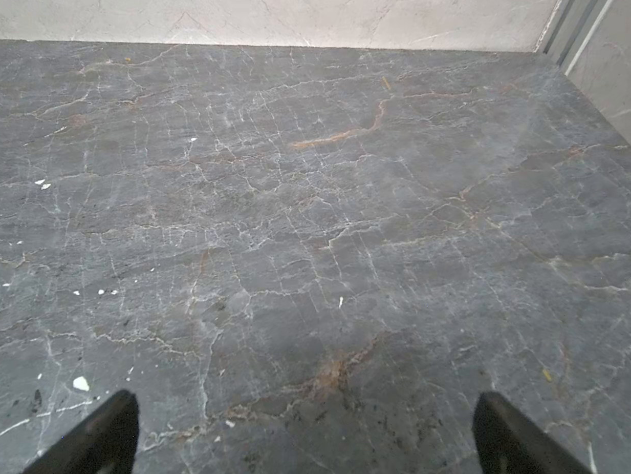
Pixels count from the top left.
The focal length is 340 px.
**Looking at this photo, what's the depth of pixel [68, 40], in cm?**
39 centimeters

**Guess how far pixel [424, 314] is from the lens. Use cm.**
20 centimeters

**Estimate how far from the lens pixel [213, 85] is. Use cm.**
32 centimeters

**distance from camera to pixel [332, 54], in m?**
0.37 meters

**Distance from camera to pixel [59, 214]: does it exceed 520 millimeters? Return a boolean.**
false

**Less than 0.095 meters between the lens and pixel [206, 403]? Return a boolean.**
false

